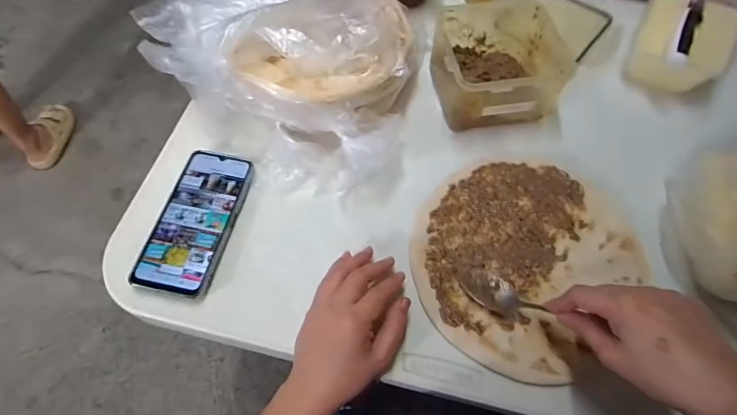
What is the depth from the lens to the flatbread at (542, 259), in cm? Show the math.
Edges: (413, 228), (578, 356)
True size across the view ≈ 22.4 cm
Size in the image = sqrt((578 - 413)^2 + (356 - 228)^2) = 209 px
Focal length ≈ 390 px
Distance from the camera = focal length * true size / size in the image = 390 * 22.4 / 209 = 41.8 cm
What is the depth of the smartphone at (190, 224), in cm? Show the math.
Edges: (221, 154), (165, 292)
True size across the view ≈ 16.4 cm
Size in the image = sqrt((221 - 165)^2 + (292 - 154)^2) = 149 px
Distance from the camera = focal length * true size / size in the image = 390 * 16.4 / 149 = 42.9 cm
